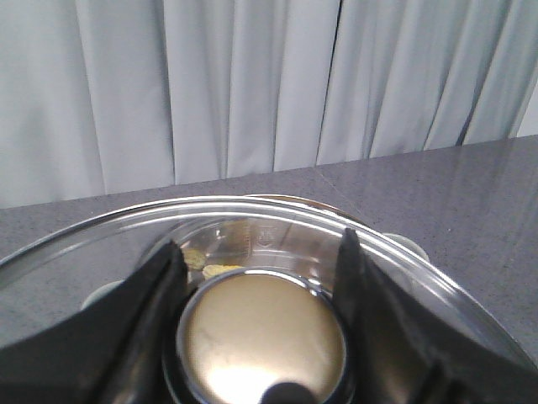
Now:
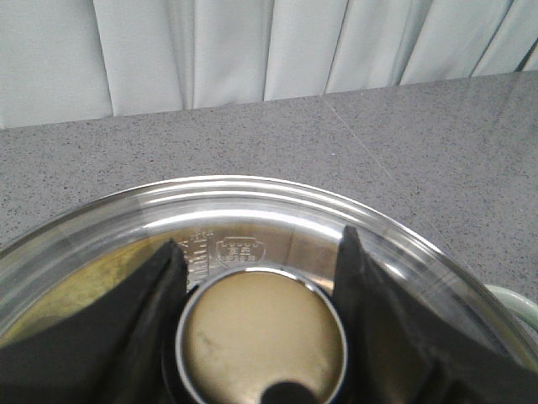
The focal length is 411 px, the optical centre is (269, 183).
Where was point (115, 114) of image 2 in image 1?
[176, 184]
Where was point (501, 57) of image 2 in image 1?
[442, 135]
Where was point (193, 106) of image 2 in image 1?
[226, 177]
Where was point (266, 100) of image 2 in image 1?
[275, 171]
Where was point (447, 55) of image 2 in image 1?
[400, 136]
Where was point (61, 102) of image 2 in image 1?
[144, 176]
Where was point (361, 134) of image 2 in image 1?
[341, 189]
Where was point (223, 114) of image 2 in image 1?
[246, 180]
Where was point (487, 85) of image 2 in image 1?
[434, 155]
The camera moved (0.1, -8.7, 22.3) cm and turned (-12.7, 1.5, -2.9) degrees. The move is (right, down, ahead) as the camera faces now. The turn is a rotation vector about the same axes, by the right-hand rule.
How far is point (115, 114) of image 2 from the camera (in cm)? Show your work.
Same point in image 1: (176, 184)
Lens distortion: small
Without the rotation = (176, 184) rotated by (12.7, -1.5, 2.9) degrees = (164, 86)
Disparity in x = 164 - 115 = 49 px
Pixels from centre = 164 - 269 = -105 px
Depth = (focal length * move right - pixels from centre * move ahead) / disparity = (411 * 0.1 - (-105) * 22.3) / 49 = (41.1 - (-2341.5)) / 49 = 2382.6 / 49 = 48.6 cm
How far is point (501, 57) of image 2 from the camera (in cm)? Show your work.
Same point in image 1: (442, 135)
Lens distortion: small
Without the rotation = (442, 135) rotated by (12.7, -1.5, 2.9) degrees = (442, 49)
Disparity in x = 442 - 501 = -59 px
Pixels from centre = 442 - 269 = 173 px
Depth = (focal length * move right - pixels from centre * move ahead) / disparity = (411 * 0.1 - 173 * 22.3) / (-59) = (41.1 - 3857.9) / (-59) = -3816.8 / (-59) = 64.7 cm
